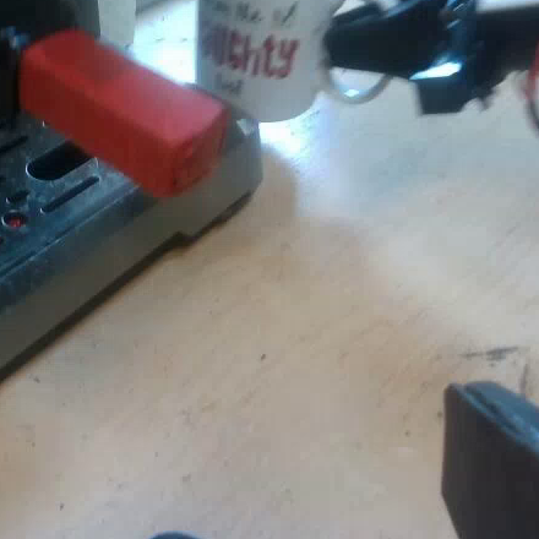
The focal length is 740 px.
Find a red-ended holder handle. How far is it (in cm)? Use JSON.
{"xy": [157, 128], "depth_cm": 15.3}
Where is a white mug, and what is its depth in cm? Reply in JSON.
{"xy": [266, 11], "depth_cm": 37.0}
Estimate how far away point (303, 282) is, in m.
0.40
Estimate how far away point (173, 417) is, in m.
0.33
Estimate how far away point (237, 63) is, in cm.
39.9
